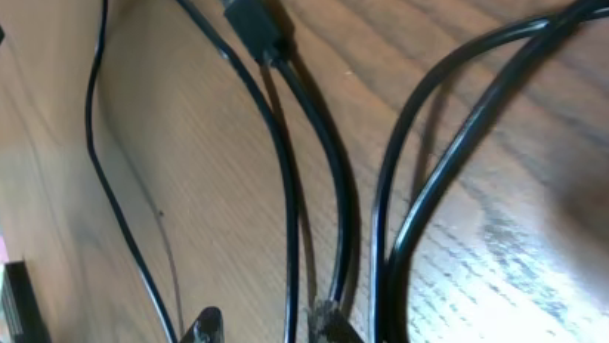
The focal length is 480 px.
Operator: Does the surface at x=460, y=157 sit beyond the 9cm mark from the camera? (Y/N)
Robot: Y
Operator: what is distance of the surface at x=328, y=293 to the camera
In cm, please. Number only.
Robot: 16.8
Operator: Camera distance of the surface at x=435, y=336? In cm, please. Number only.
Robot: 13.9
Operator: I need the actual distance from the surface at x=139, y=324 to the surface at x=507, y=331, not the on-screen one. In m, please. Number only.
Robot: 0.230
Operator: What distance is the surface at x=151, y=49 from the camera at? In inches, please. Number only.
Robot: 10.4
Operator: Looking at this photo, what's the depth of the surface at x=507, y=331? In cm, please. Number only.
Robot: 12.4
